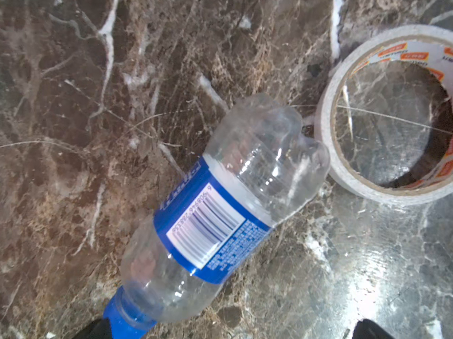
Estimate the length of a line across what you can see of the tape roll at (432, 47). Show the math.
True span ~ 8.9 cm
Edges: (377, 35), (441, 196)
Apparent span = sqrt((441 - 377)**2 + (196 - 35)**2) = 173 px
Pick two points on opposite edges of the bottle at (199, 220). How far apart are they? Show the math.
True span ~ 5.0 cm
Edges: (171, 193), (242, 261)
Apparent span = sqrt((242 - 171)**2 + (261 - 193)**2) = 98 px
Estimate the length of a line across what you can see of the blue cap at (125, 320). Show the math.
True span ~ 2.7 cm
Edges: (108, 303), (141, 337)
Apparent span = sqrt((141 - 108)**2 + (337 - 303)**2) = 47 px
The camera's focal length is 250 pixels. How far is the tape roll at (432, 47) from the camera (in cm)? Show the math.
Depth = focal length * true span / apparent span = 250 * 8.9 / 173 = 12.9 cm
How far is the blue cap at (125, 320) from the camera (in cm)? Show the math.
Depth = focal length * true span / apparent span = 250 * 2.7 / 47 = 14.4 cm
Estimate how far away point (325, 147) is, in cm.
12.5
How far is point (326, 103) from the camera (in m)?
0.14
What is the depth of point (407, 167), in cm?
15.6
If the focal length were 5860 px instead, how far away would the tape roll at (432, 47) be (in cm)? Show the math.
Depth = focal length * true span / apparent span = 5860 * 8.9 / 173 = 301.5 cm
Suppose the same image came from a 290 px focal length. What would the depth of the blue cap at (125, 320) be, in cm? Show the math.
Depth = focal length * true span / apparent span = 290 * 2.7 / 47 = 16.7 cm
